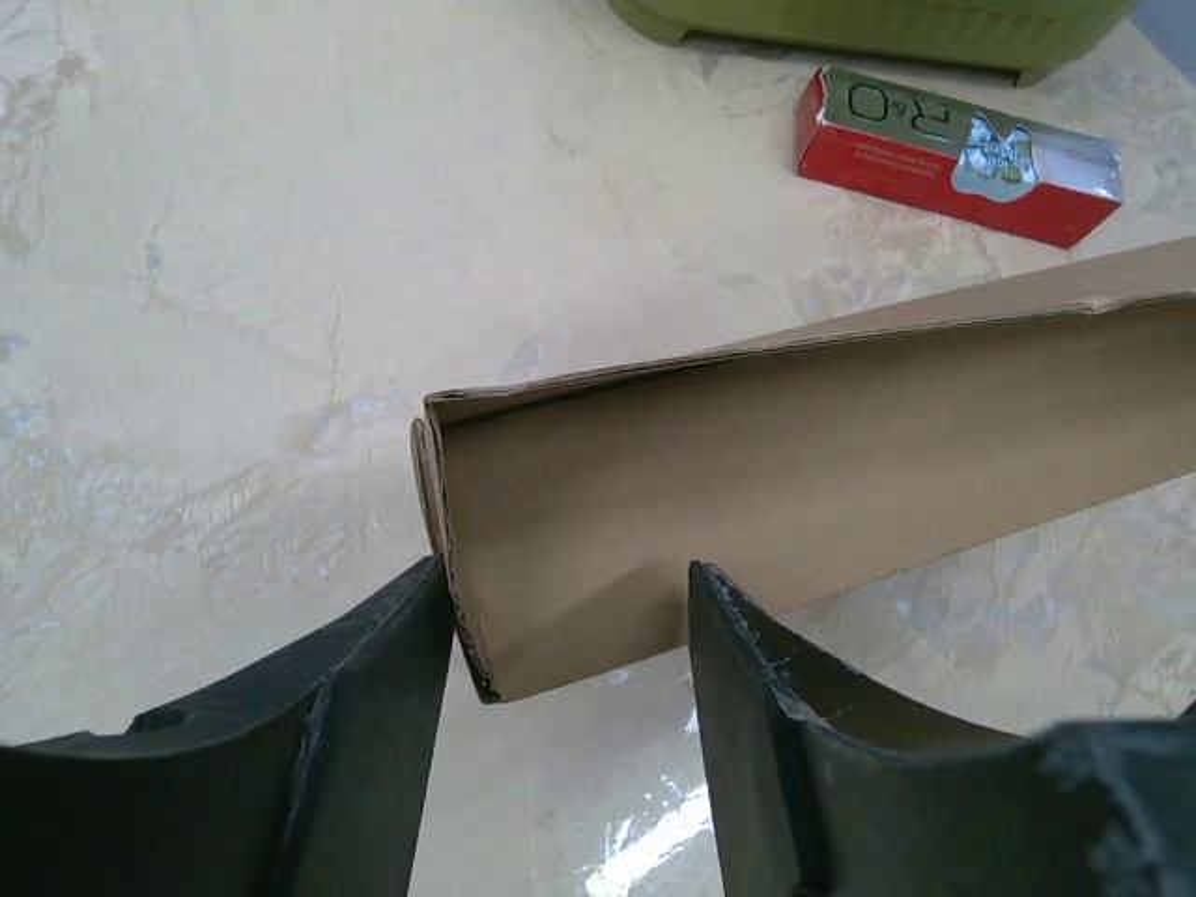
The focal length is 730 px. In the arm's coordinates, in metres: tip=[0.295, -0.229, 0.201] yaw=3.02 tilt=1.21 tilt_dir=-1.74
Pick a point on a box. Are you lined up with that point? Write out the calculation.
Box: pixel (995, 169)
Going straight down, the gripper lands at: (568, 576)
Offset right in the picture ~ 0.251 m
Offset up in the picture ~ 0.268 m
Picture right, in the arm's axes = (cos(yaw), sin(yaw)) = (cos(3.02), sin(3.02)) = (-0.993, 0.121)
Picture up, in the arm's axes = (-sin(yaw), cos(yaw)) = (-0.121, -0.993)
Move = offset right * picture right + offset up * picture up = 0.251 * (-0.993, 0.121) + 0.268 * (-0.121, -0.993) = (-0.282, -0.236) m
Target = tip + move = (0.295, -0.229) + (-0.282, -0.236) = (0.013, -0.465) m
Length of the move = sqrt((-0.282)**2 + (-0.236)**2) = 0.368 m
Lined up (within 0.02 m)? 0.368 >= 0.02, so no
